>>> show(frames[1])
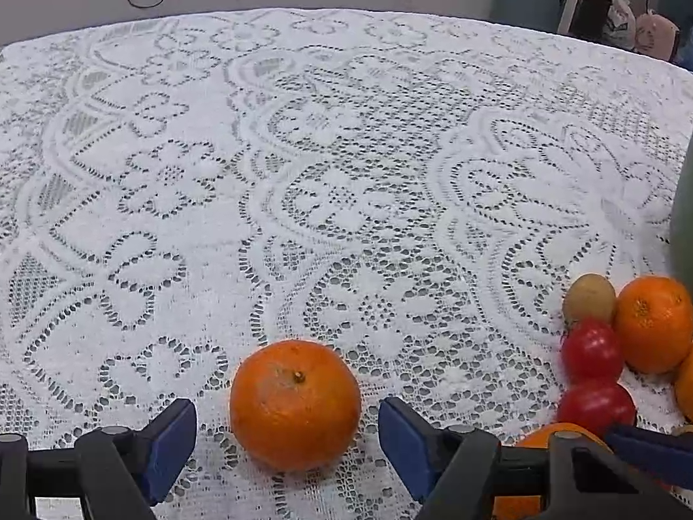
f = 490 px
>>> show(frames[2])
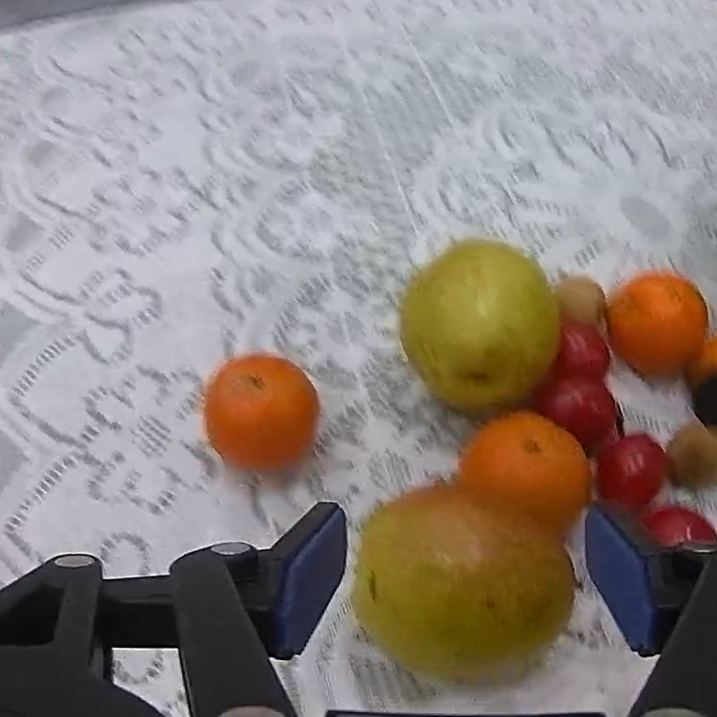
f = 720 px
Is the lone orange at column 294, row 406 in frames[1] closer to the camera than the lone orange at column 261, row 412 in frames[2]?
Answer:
yes
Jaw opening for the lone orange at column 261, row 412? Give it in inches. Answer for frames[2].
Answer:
roughly 1.7 inches
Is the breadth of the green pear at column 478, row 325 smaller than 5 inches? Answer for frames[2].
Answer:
yes
